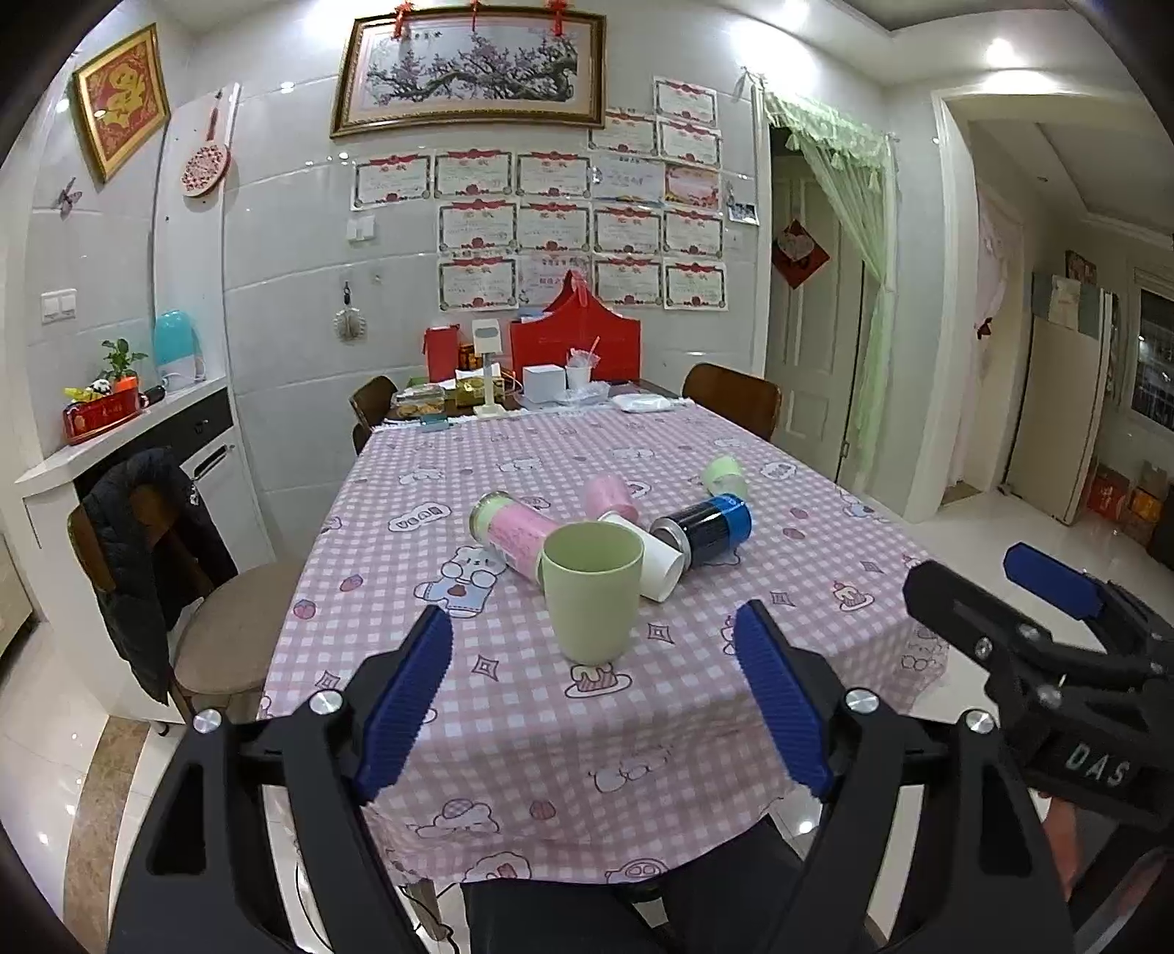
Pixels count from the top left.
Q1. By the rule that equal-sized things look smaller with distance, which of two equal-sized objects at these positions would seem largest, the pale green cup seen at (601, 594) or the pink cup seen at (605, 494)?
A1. the pale green cup

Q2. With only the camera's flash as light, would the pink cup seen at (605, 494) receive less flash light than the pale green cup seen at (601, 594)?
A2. yes

